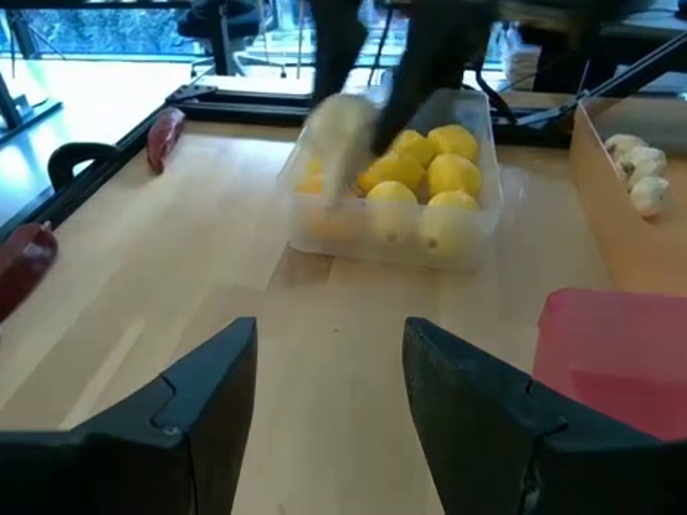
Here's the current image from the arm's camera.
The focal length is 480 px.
### Project the fingertip-to-red chili pepper at <8, 274> vector onto the approach axis: how long is it? Reply in plain English.
Around 269 millimeters to go.

### How far is the round yellow lemon at <455, 175> displaced sideways from the gripper fingers? Reply in plain English.
144 millimeters right, roughly.

### The red chili pepper at <8, 274>: left or right of the hand? Reply in plain English.
That's left.

### Along the tool's pointing axis, how far past the tip is the round yellow lemon at <455, 175>? Reply in plain English.
About 353 millimeters, forward only.

